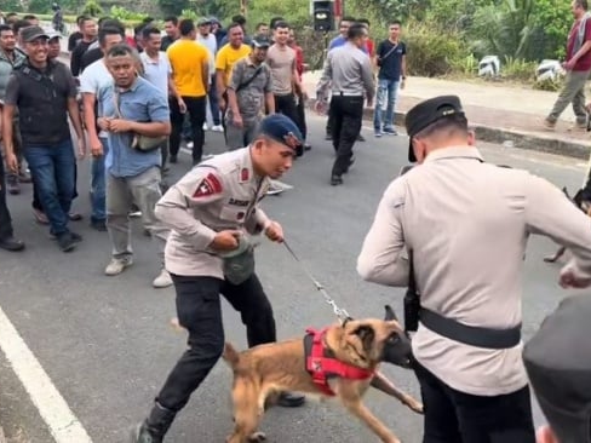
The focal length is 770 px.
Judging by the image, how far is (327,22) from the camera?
15466 millimetres

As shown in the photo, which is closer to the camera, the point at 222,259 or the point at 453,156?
the point at 453,156

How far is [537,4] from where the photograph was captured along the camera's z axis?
1727cm

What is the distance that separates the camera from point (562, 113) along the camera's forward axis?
12.1 m

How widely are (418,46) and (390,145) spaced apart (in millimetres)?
8046

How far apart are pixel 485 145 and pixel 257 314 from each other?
7.69 meters

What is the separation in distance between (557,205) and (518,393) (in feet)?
2.03

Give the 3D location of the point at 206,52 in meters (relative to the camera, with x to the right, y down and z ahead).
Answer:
(-1.08, -2.04, 9.26)

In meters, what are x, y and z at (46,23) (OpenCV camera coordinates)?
(-12.45, -9.91, 37.98)

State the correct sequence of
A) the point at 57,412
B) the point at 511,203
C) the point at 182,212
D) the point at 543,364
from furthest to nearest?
the point at 57,412 → the point at 182,212 → the point at 511,203 → the point at 543,364

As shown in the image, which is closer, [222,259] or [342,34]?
[222,259]

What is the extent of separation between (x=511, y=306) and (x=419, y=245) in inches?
13.9

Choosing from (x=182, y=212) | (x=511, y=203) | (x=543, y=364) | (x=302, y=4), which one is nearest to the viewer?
(x=543, y=364)

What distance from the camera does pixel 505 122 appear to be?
1166 cm

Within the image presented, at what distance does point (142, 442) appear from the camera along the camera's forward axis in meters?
3.53

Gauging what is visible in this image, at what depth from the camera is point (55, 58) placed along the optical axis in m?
6.87

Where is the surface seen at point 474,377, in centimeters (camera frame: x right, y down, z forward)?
(56, 49, 245)

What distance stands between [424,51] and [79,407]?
15.3 metres

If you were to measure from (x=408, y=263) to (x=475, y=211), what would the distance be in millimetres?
317

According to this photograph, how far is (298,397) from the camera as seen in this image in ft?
13.4

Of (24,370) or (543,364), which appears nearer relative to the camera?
(543,364)

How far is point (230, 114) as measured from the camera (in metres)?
8.16

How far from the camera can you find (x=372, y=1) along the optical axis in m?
22.8
